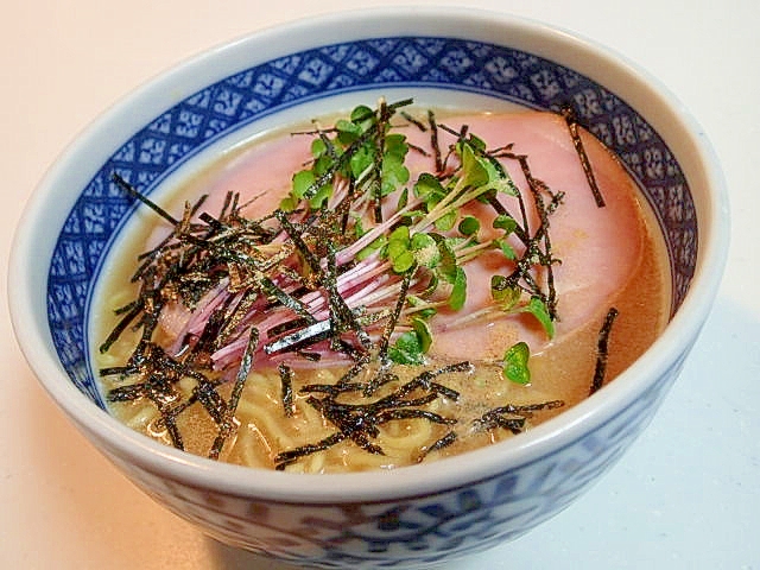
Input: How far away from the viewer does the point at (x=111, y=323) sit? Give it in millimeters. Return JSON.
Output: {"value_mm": 377}
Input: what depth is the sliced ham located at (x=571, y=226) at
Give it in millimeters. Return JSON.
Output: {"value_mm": 378}
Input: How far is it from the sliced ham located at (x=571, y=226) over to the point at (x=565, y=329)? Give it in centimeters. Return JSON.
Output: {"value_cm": 3.8}
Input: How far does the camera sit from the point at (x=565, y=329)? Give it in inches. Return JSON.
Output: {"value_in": 13.9}
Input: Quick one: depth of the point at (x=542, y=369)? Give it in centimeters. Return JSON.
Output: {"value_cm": 34.8}
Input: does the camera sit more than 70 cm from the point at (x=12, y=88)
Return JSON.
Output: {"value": false}
